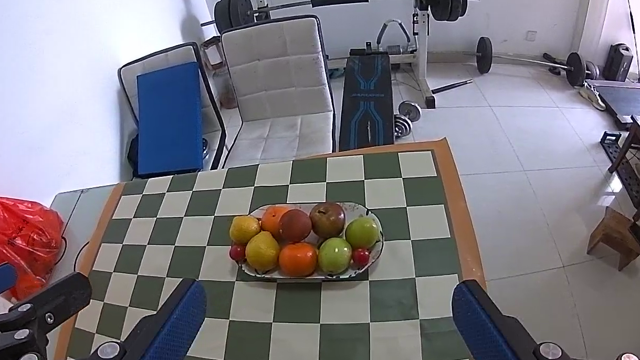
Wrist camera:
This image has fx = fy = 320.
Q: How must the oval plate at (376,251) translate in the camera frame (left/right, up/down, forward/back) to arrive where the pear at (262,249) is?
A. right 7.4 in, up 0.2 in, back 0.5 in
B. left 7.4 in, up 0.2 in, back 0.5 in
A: B
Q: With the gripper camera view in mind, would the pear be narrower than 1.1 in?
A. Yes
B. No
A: B
